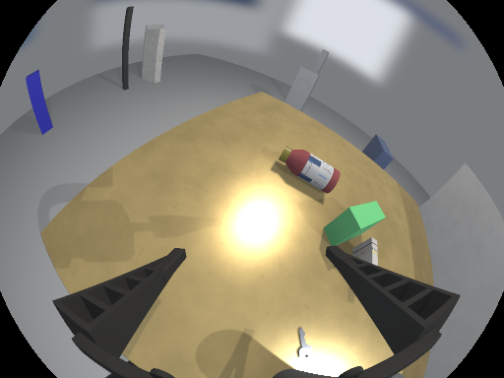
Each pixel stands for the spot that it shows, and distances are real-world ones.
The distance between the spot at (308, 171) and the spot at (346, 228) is 11.6 cm.
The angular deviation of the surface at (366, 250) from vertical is 1°.
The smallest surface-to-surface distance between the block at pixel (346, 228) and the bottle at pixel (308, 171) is 5.5 cm.
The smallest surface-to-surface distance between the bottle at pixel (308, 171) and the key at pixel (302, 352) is 22.6 cm.
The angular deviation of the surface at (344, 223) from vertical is 0°.
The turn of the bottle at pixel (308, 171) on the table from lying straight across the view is 24°.
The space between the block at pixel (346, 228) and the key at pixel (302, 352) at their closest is 13.1 cm.
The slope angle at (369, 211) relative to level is 0°.
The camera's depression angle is 48°.
